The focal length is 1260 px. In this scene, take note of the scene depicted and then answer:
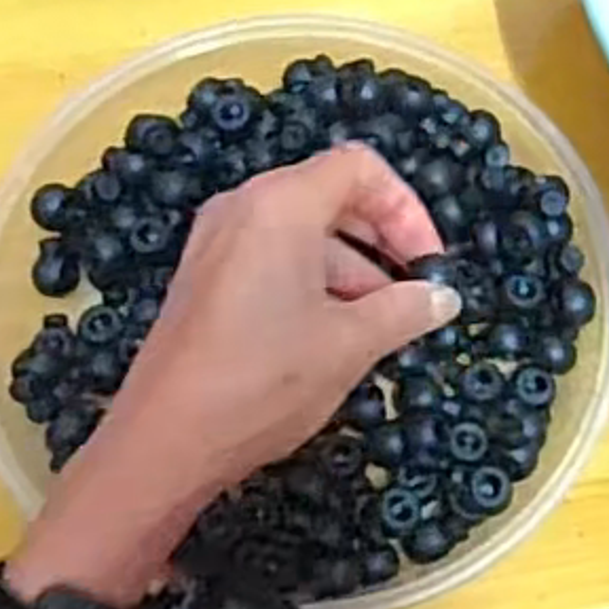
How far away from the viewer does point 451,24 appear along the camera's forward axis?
0.54m

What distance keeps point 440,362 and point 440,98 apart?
10.2 centimetres

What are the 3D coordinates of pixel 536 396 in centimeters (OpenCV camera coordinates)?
(8.5, 3.4, 45.9)

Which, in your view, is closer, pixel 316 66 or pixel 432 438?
pixel 432 438

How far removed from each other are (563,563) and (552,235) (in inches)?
4.62

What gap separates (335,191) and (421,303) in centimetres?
4.7

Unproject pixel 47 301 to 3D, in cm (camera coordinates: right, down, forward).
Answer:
(-9.5, -0.2, 48.1)

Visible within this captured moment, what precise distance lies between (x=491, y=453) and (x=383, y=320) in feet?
0.30

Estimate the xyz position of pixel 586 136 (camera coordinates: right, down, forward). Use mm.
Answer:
(120, -71, 523)

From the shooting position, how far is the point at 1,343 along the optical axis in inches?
18.51

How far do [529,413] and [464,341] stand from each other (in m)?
0.04

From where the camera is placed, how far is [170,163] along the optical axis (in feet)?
1.58

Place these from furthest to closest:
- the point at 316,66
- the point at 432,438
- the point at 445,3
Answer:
the point at 445,3
the point at 316,66
the point at 432,438

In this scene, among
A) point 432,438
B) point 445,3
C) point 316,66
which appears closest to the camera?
point 432,438

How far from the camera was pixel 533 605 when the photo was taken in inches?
17.35

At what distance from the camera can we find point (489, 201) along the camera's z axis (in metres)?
0.46

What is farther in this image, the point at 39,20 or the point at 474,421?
the point at 39,20

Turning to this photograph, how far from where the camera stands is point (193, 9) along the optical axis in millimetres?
559

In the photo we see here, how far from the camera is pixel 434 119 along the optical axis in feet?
1.56

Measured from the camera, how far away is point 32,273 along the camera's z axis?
480 millimetres

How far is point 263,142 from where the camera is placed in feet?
1.57

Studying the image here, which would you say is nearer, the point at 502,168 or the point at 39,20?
the point at 502,168

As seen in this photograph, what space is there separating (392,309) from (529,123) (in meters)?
0.13
